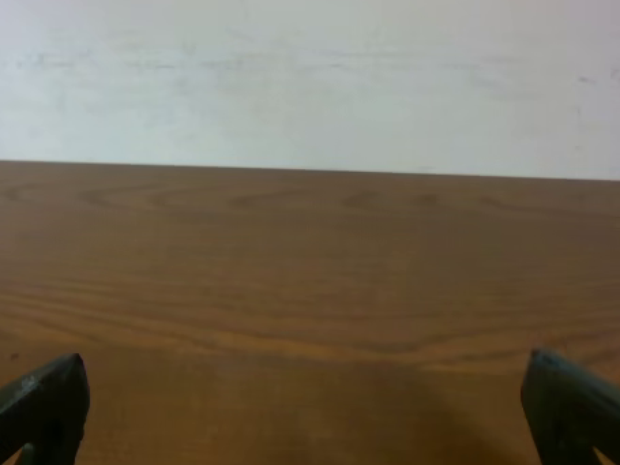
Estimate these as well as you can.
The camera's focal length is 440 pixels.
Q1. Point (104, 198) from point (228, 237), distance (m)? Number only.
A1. 0.193

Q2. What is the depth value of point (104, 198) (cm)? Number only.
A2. 54.3

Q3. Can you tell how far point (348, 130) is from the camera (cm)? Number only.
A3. 57.7

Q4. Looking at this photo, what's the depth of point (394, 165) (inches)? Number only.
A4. 23.4

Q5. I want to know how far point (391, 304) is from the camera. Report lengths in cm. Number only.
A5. 37.4

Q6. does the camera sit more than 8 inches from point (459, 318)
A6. Yes.

